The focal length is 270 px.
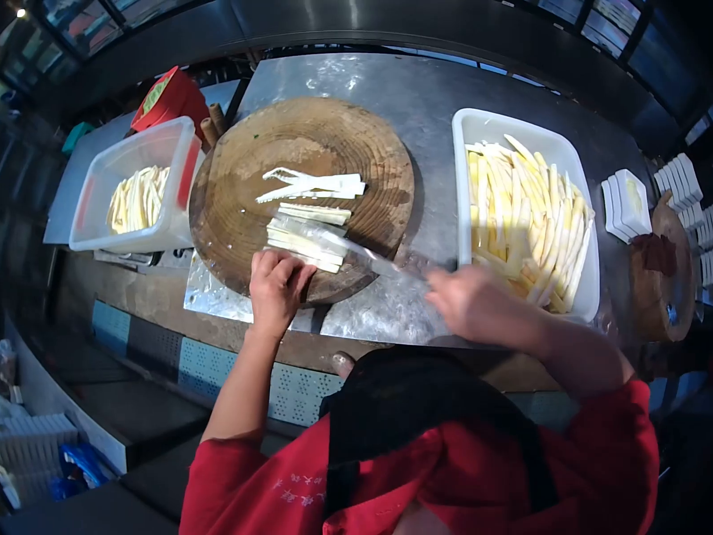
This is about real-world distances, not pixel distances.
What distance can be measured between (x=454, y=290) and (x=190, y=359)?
55.27 inches

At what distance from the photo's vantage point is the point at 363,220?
41.9 cm

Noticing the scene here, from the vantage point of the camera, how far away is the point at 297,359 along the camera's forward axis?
3.977ft

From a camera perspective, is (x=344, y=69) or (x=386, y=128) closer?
(x=386, y=128)

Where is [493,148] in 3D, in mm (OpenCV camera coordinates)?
(296, -249, 489)

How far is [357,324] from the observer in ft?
1.626

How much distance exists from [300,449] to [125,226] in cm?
63.2

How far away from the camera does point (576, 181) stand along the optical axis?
0.404 metres

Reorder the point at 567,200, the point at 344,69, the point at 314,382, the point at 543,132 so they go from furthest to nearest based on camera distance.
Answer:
1. the point at 314,382
2. the point at 344,69
3. the point at 543,132
4. the point at 567,200

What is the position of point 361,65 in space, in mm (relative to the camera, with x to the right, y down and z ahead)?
(31, -571, 620)

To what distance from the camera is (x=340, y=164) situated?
0.443 meters

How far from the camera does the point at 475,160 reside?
48.2cm

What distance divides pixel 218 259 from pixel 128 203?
34.8cm

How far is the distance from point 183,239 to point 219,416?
371mm

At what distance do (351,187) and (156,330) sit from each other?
1476 mm

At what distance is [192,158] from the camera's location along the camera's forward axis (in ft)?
1.320

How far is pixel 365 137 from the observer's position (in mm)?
451

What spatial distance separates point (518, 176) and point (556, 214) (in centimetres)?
10.2

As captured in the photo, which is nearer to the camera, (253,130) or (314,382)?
(253,130)

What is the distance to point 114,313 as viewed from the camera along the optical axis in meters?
1.269

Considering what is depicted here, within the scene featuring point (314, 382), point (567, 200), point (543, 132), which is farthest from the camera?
point (314, 382)

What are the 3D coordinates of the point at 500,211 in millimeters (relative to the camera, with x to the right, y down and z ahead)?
(261, -99, 437)
